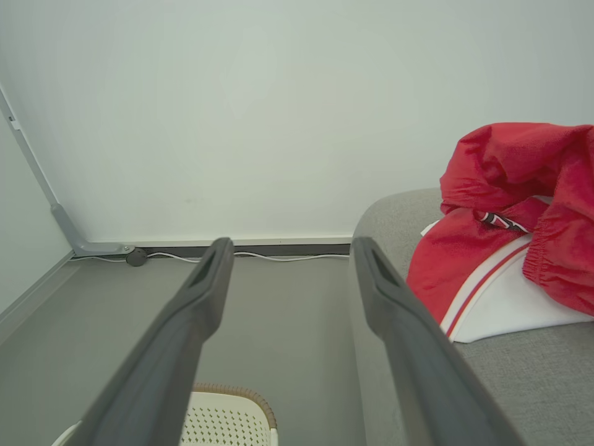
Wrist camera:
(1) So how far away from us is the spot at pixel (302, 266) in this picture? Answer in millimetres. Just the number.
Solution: 891
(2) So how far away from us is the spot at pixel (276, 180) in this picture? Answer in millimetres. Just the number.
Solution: 816
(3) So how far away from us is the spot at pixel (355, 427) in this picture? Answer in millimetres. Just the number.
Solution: 521
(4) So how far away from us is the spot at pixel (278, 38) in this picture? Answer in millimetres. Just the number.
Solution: 639
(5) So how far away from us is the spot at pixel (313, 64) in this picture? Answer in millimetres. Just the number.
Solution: 663
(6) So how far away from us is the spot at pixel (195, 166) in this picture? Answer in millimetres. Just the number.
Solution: 814
